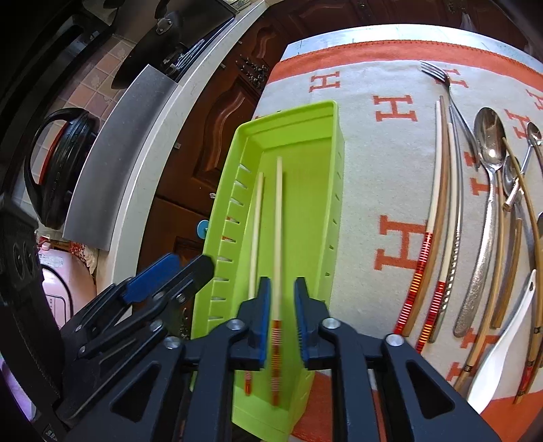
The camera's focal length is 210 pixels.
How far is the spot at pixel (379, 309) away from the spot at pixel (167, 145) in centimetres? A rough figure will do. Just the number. 35
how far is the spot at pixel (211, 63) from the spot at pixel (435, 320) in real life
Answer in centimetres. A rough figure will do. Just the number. 53
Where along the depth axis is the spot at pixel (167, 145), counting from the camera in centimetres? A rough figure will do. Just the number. 28
